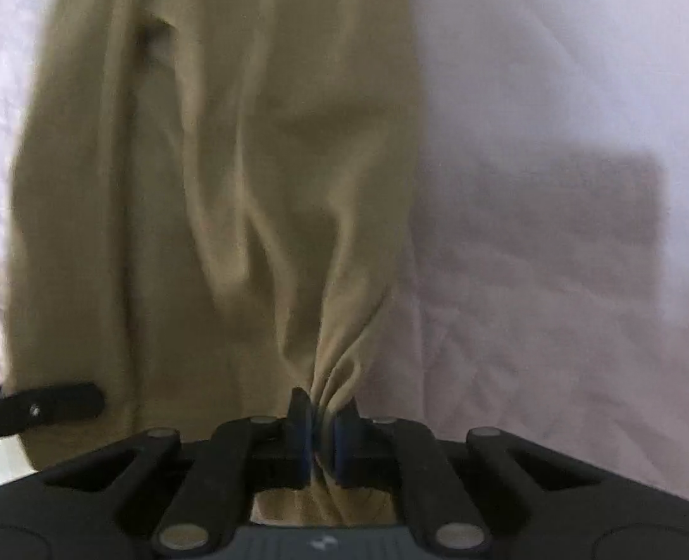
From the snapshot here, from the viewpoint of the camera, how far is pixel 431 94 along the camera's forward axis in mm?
164

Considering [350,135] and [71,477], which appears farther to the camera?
[350,135]

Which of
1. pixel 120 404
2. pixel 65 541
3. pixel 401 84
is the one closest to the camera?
pixel 65 541

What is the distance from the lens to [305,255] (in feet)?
0.48

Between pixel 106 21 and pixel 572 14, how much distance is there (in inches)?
7.73

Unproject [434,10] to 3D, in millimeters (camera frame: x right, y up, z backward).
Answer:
(35, 104, -158)

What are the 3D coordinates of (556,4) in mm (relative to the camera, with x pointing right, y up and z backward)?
(78, 101, -139)

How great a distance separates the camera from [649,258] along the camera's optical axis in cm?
13.8

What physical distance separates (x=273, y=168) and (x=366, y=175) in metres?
0.03

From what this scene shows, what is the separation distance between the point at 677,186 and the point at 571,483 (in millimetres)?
118

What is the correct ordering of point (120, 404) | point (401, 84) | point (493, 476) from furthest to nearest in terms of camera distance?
point (120, 404) > point (401, 84) > point (493, 476)

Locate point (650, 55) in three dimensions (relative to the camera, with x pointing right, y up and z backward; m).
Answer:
(0.108, 0.080, -0.127)

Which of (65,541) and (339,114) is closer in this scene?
(65,541)

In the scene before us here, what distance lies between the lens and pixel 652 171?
13.3cm

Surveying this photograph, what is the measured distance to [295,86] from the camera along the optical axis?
0.469ft

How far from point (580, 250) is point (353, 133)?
8.6 centimetres

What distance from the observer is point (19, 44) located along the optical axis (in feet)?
0.84

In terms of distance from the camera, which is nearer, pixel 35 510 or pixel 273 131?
pixel 35 510

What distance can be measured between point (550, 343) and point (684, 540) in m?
0.12

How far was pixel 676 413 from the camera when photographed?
0.457ft

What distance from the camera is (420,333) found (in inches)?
6.99

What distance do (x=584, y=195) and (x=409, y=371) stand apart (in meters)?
0.09

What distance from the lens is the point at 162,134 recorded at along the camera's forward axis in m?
0.18
